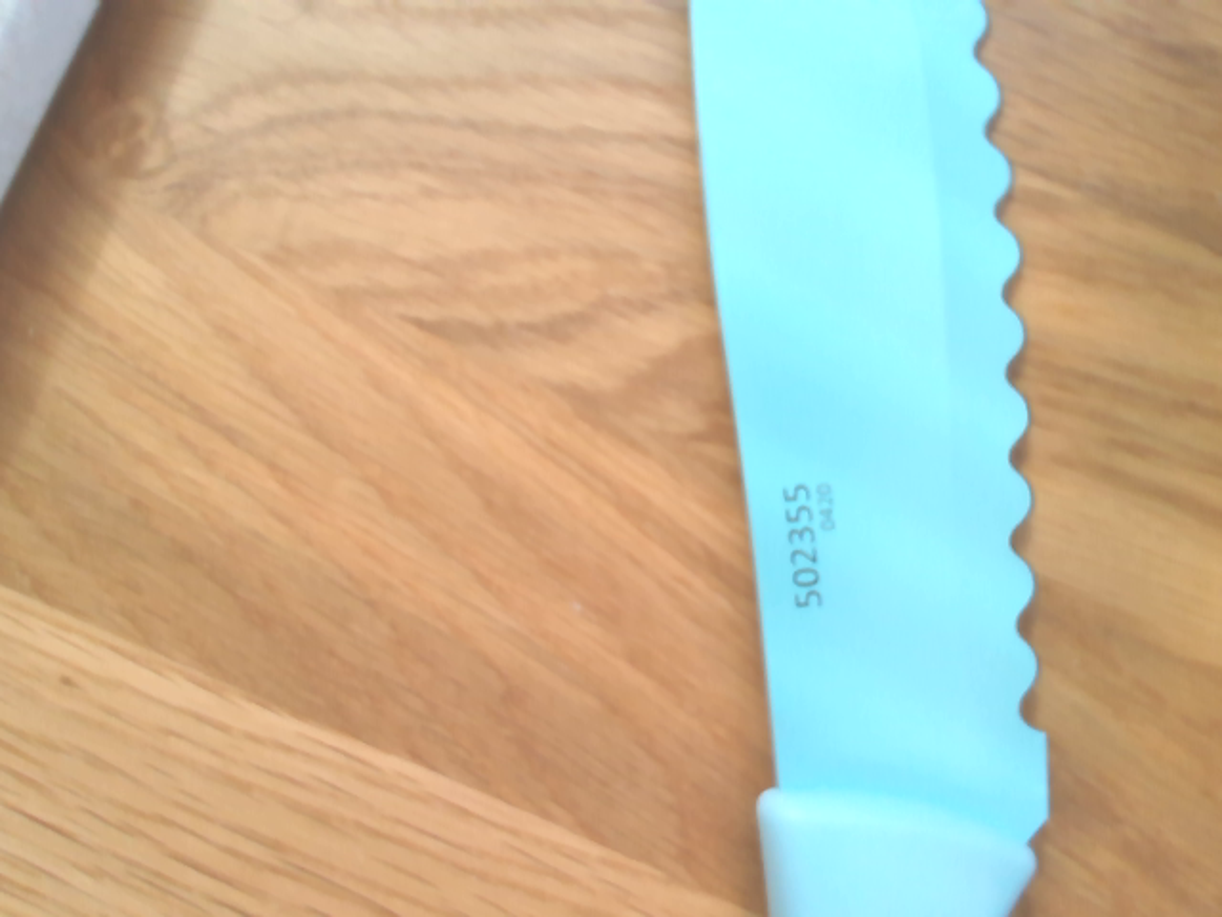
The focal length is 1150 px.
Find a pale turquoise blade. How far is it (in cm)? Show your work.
Location: (879, 383)
Endpoints: (744, 467), (1014, 444)
Size in the image = √((1014 - 744)² + (467 - 444)²) = 271 px
True size ≈ 3.3 cm
Depth = focal length × true size / size in the image = 1150 × 3.3 / 271 = 14.0 cm
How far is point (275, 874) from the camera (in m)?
0.142
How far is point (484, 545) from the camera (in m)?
0.142
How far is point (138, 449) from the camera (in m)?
0.141
